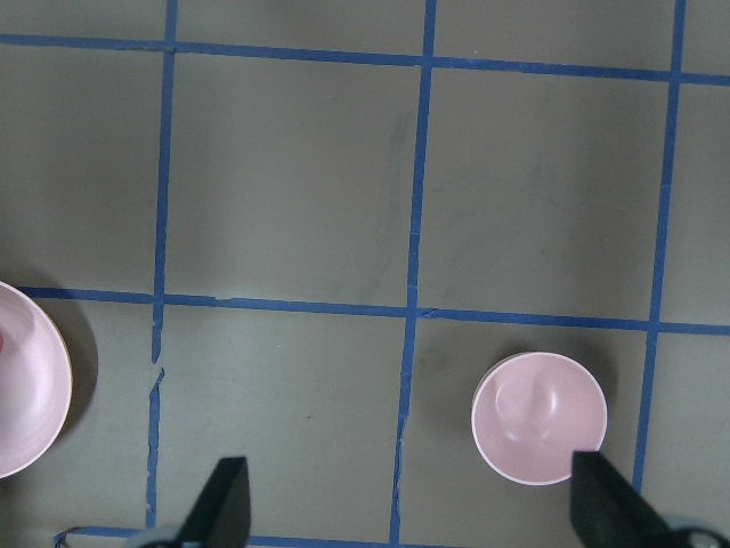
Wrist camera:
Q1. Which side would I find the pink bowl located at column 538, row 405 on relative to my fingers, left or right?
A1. right

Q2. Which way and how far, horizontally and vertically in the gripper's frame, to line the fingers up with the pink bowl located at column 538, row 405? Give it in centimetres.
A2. right 15.2cm; down 10.6cm

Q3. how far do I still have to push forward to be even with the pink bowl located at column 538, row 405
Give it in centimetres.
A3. around 34.9cm

